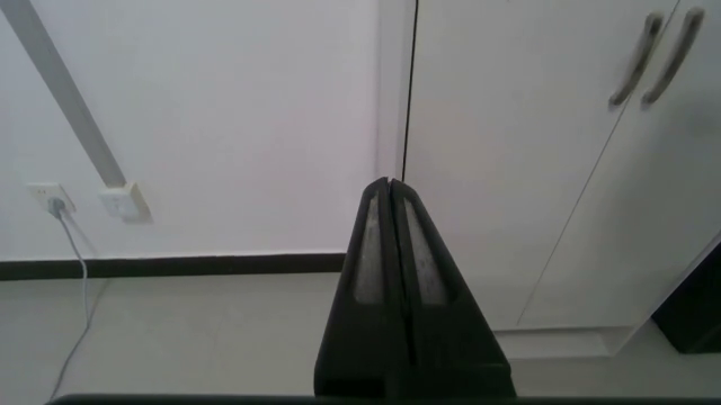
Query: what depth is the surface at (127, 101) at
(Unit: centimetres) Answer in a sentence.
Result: The surface at (127, 101) appears at a camera distance of 58.8 centimetres.
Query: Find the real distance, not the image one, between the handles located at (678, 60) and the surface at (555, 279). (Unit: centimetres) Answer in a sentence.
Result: Measured point to point, the handles located at (678, 60) and the surface at (555, 279) are 32.0 centimetres apart.
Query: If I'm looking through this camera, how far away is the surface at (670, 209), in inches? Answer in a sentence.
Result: The camera is separated from the surface at (670, 209) by 18.2 inches.
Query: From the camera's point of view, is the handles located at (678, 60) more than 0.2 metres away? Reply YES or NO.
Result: YES
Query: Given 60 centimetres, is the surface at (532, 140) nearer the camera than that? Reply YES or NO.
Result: YES
